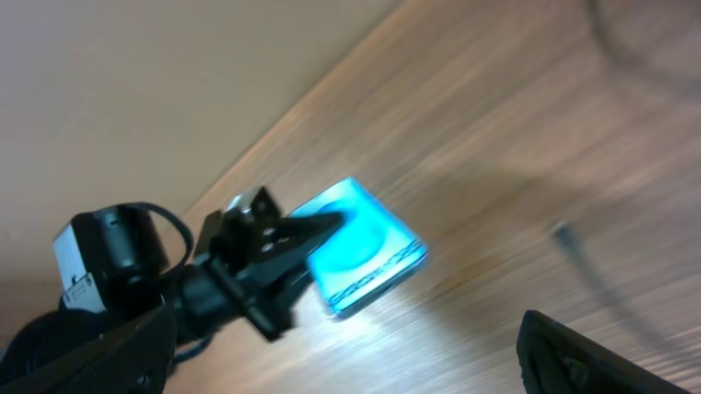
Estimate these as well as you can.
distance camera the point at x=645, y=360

approximately 30.6 centimeters

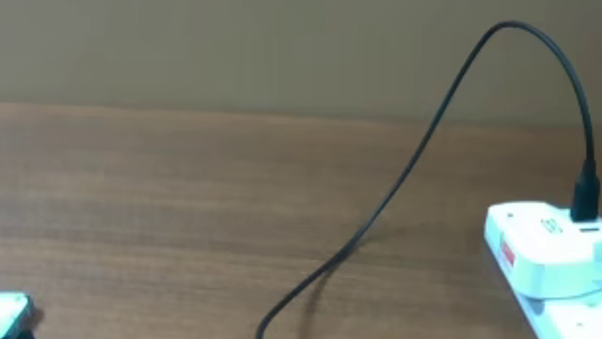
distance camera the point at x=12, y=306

approximately 38.5 centimeters

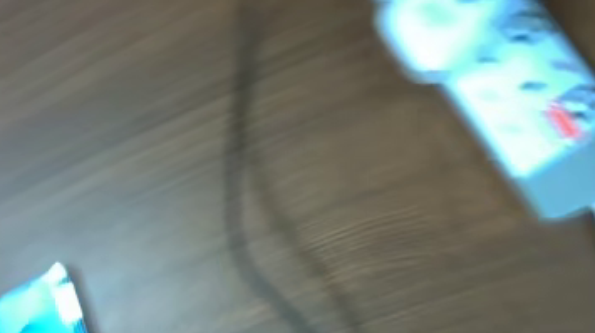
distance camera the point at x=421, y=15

approximately 28.8 centimeters

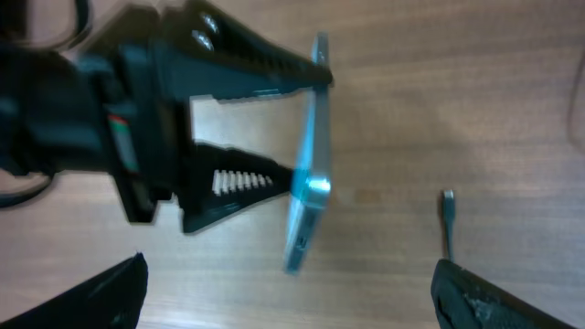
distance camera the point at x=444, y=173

approximately 31.3 centimeters

